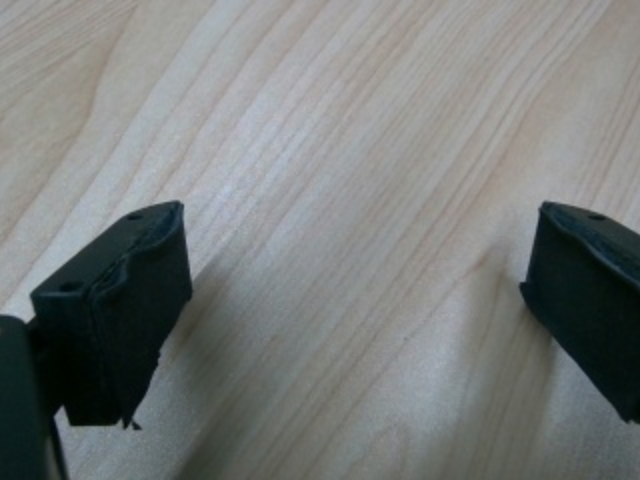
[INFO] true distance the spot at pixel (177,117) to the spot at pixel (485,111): 3.4 inches
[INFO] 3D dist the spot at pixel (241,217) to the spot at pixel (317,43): 2.5 inches
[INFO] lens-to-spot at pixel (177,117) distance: 4.8 inches
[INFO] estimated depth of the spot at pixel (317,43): 5.3 inches
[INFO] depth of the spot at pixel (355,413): 3.5 inches
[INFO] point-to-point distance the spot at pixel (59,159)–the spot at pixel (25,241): 0.9 inches
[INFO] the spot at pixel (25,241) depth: 4.2 inches
